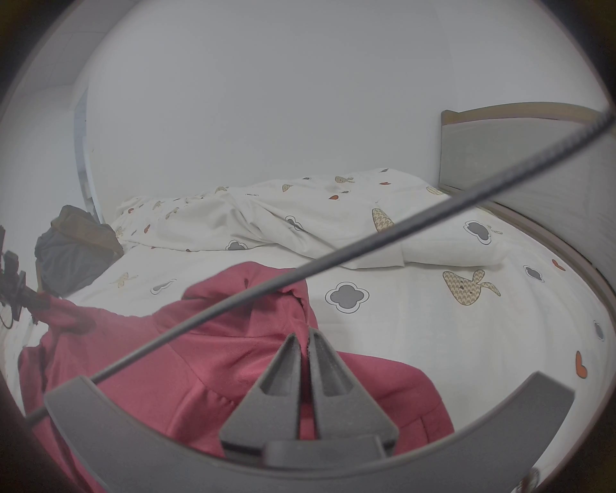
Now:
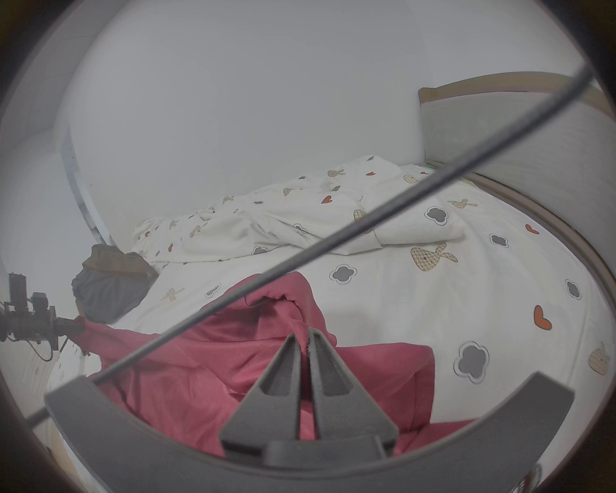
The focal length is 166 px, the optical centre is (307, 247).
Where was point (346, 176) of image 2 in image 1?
[356, 183]
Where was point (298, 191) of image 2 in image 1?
[299, 188]
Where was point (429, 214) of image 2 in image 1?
[470, 228]
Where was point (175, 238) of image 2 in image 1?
[154, 219]
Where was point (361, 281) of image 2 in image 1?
[376, 311]
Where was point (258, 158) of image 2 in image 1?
[262, 151]
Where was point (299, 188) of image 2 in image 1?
[300, 185]
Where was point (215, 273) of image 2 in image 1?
[176, 264]
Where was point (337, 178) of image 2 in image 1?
[344, 185]
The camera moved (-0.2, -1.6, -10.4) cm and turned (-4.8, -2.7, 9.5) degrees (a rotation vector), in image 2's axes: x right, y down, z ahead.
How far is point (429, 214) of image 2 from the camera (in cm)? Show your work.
In image 1: (470, 228)
Lens distortion: too large to triangulate
Depth by eye ~ 25.9 cm
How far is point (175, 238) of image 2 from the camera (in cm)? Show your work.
In image 1: (154, 219)
Lens distortion: too large to triangulate
Depth by eye ~ 68.4 cm
